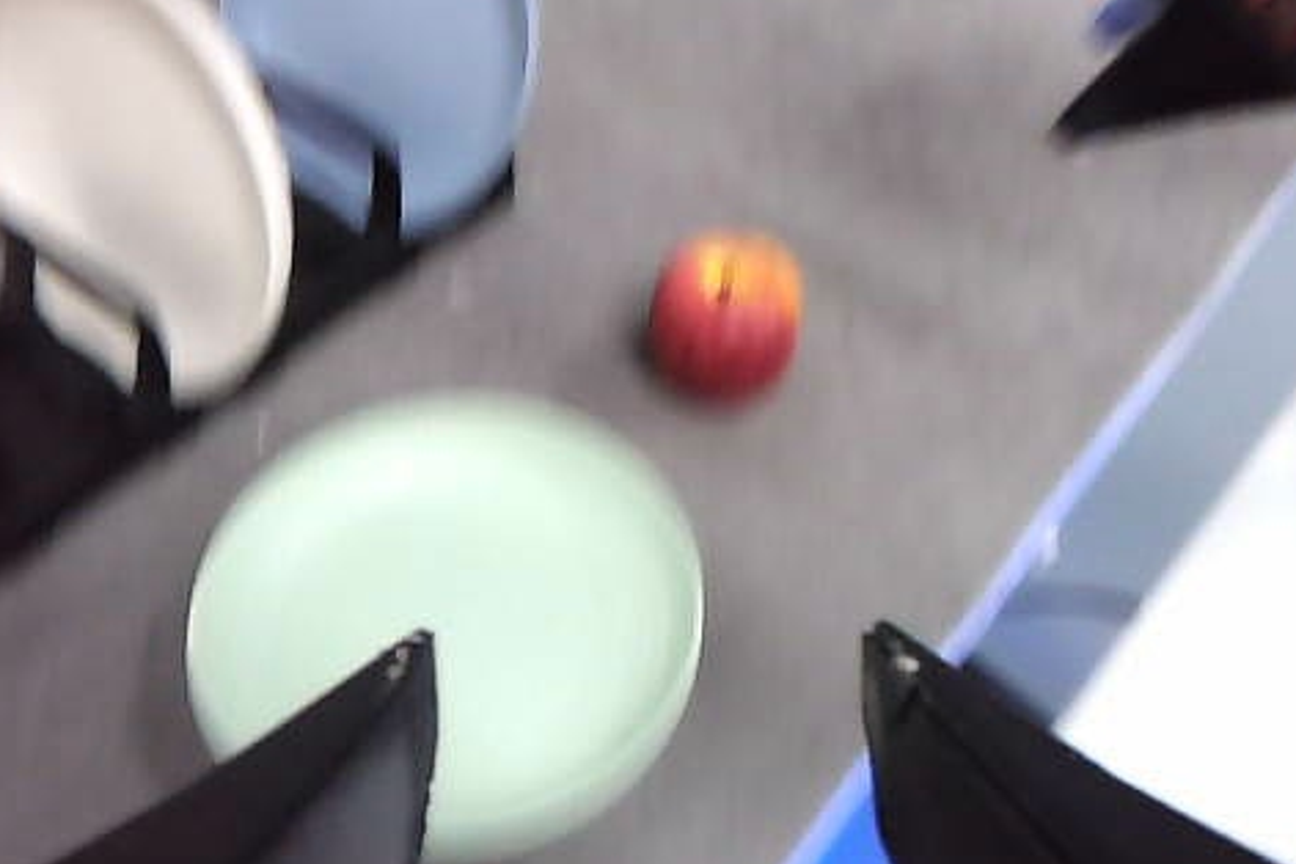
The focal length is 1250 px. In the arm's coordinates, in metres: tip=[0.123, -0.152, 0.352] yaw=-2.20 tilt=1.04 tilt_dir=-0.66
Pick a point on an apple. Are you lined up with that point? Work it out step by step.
Apple: pixel (722, 315)
Spot straight below the gripper: below the picture
Error right in the picture ≈ 0.042 m
Error up in the picture ≈ 0.330 m
Picture right, in the arm's axes = (cos(yaw), sin(yaw)) = (cos(-2.20), sin(-2.20)) = (-0.589, -0.808)
Picture up, in the arm's axes = (-sin(yaw), cos(yaw)) = (0.808, -0.589)
Move = error right × picture right + error up × picture up = 0.042 × (-0.589, -0.808) + 0.330 × (0.808, -0.589) = (0.242, -0.228) m
New position = tip + move = (0.123, -0.152) + (0.242, -0.228) = (0.365, -0.380) m
Distance to move = √(0.242² + (-0.228)²) = 0.332 m
Lined up (within 0.02 m)? 0.332 ≥ 0.02, so no
